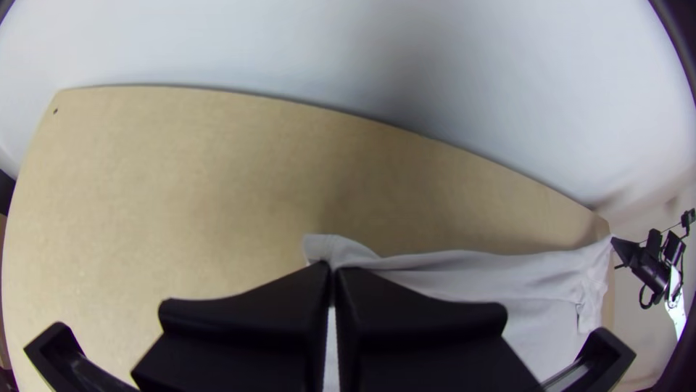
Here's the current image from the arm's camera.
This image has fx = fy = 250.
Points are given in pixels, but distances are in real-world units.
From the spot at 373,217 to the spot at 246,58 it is 14.3 centimetres.
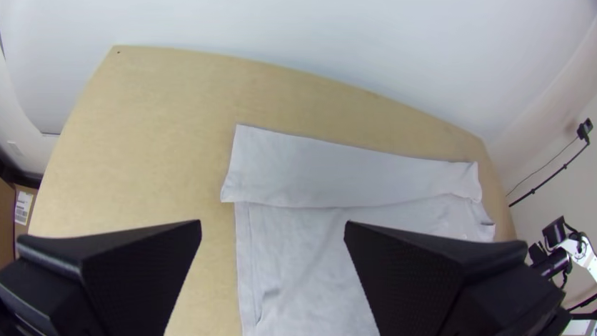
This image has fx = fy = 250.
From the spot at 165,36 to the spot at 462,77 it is 78.5 centimetres.
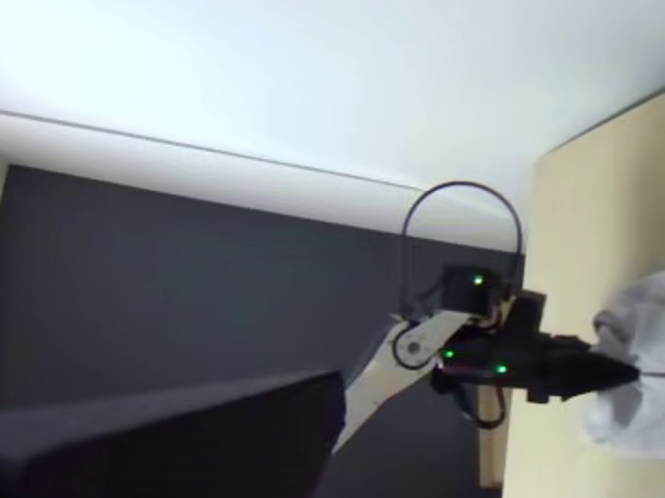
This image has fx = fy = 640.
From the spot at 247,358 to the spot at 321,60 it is 127.4 centimetres.
